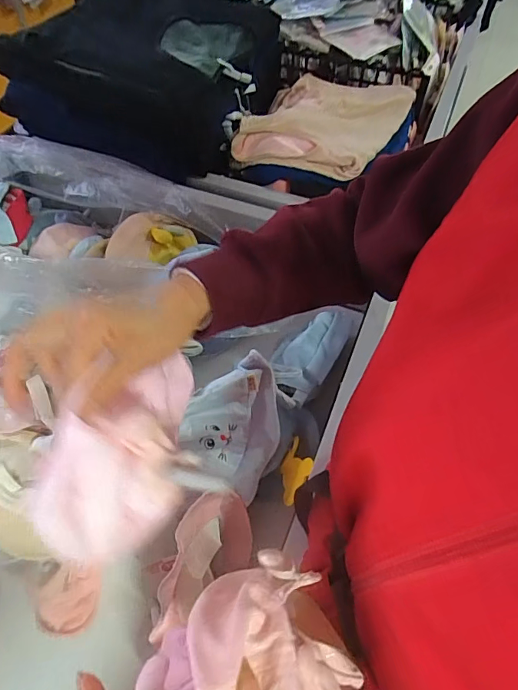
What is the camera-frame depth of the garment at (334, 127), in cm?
82.6
